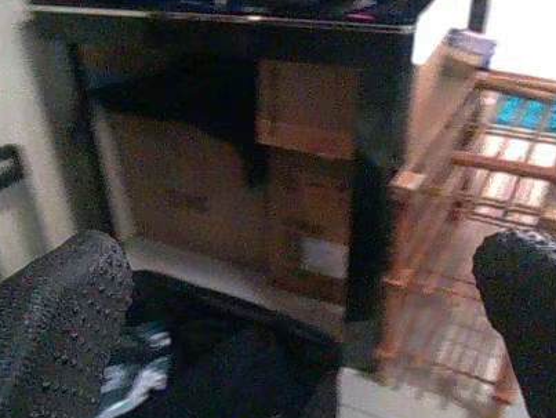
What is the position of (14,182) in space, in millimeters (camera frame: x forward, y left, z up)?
(997, 472, 47)

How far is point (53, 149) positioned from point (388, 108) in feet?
2.248

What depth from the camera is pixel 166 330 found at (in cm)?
100.5

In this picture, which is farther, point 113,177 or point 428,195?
point 113,177

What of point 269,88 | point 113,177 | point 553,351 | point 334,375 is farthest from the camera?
point 113,177

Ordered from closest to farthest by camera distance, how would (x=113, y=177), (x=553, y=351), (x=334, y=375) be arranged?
(x=553, y=351), (x=334, y=375), (x=113, y=177)

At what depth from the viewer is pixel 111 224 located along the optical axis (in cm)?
119.4

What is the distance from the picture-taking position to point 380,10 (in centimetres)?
80.7

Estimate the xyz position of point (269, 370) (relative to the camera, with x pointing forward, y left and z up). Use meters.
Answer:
(0.876, 0.013, -0.250)

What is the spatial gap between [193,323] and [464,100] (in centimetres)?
64.1

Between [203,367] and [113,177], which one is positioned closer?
[203,367]

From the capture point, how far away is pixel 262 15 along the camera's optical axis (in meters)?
0.821

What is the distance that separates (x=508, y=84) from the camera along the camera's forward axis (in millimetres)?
1077

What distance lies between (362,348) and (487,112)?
483mm

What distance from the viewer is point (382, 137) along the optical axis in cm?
83.7

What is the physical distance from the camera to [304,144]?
0.976m

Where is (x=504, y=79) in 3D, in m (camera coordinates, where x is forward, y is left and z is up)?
(1.093, -0.432, 0.248)

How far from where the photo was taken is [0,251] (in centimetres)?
103.5

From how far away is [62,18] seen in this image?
0.948 m

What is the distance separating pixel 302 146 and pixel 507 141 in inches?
13.28

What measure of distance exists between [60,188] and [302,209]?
19.83 inches

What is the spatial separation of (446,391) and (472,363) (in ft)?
0.263
